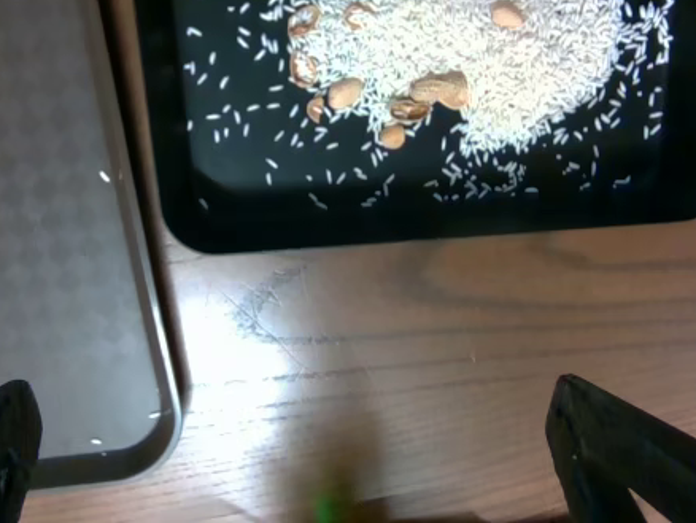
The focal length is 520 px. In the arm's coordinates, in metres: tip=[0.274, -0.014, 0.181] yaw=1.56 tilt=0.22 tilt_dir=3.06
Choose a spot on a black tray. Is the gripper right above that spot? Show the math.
Black tray: pixel (229, 213)
Where the gripper would land: (279, 233)
Error right in the picture ~ -0.027 m
Error up in the picture ~ 0.006 m
Picture right, in the arm's axes = (cos(yaw), sin(yaw)) = (cos(1.56), sin(1.56)) = (0.011, 1.000)
Picture up, in the arm's axes = (-sin(yaw), cos(yaw)) = (-1.000, 0.011)
Move = error right * picture right + error up * picture up = -0.027 * (0.011, 1.000) + 0.006 * (-1.000, 0.011) = (-0.006, -0.027) m
Goal = tip + move = (0.274, -0.014) + (-0.006, -0.027) = (0.268, -0.041) m
Distance to move = sqrt((-0.006)**2 + (-0.027)**2) = 0.028 m
Lined up (within 0.02 m)? 0.028 >= 0.02, so no
